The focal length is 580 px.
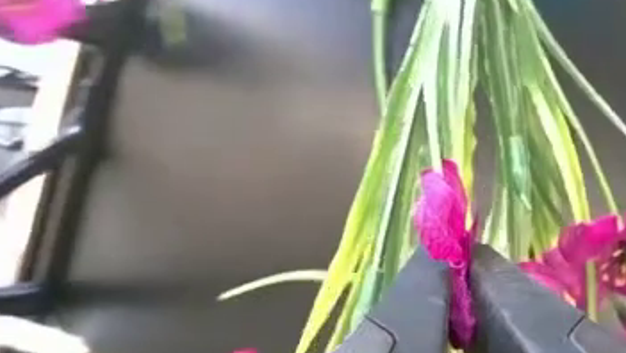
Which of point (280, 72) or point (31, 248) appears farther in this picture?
point (31, 248)

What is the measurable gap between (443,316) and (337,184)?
39.0 cm

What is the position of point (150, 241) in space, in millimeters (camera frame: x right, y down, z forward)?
(-171, 70, 664)

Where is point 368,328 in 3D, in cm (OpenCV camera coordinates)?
(0.7, 1.9, 7.1)

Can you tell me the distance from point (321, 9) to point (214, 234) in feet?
0.774

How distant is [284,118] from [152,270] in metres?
0.253

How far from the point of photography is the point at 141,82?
698 millimetres

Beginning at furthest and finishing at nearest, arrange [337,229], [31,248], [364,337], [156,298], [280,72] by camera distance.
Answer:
[31,248] > [156,298] > [280,72] > [337,229] > [364,337]

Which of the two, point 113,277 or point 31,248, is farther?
point 31,248

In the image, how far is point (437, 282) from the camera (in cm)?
8.5

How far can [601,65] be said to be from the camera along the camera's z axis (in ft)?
1.031

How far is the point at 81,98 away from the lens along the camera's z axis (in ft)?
2.445

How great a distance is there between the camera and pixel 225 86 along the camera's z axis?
0.579 m

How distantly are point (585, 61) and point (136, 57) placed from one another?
536 mm

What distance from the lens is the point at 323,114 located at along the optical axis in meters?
0.480

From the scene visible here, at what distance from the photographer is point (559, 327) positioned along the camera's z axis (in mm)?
68

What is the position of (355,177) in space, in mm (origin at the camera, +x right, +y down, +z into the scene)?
(34, 1, 449)

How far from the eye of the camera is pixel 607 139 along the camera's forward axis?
1.016 feet

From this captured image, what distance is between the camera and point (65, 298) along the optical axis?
808 millimetres

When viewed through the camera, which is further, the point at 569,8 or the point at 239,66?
the point at 239,66

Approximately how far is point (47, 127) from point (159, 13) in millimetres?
247

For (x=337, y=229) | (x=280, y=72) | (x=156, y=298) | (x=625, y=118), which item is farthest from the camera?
(x=156, y=298)

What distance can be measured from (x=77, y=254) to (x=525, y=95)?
29.31 inches
